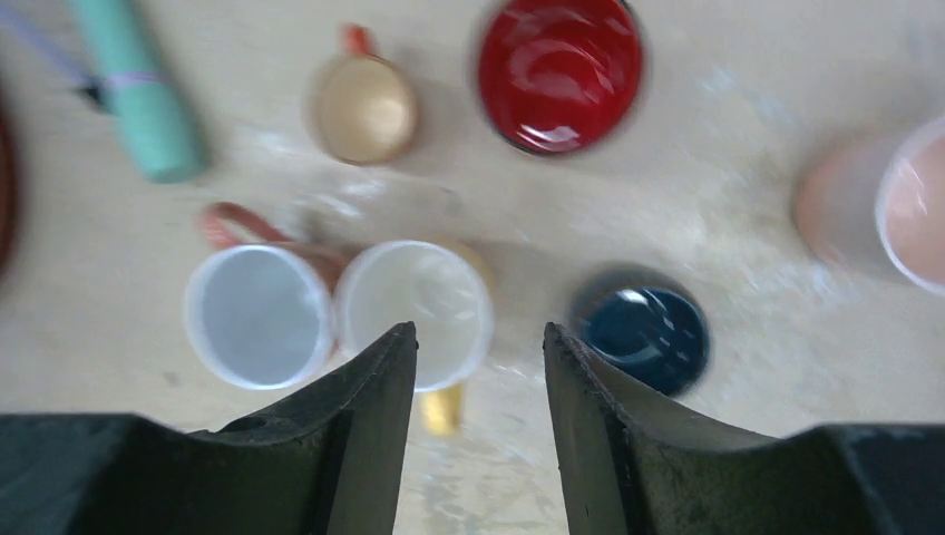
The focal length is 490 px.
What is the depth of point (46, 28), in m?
0.359
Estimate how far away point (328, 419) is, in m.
0.076
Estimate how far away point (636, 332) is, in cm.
31.3
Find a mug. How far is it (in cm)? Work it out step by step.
Position in the image: (362, 114)
Opposite edges: (340, 160), (388, 61)
Apparent span = sqrt((388 - 340)^2 + (160 - 61)^2) = 110 px
Actual span ≈ 6.5 cm
Depth = focal length * actual span / apparent span = 490 * 6.5 / 110 = 29.0 cm
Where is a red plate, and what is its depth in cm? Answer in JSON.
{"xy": [562, 47], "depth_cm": 30.3}
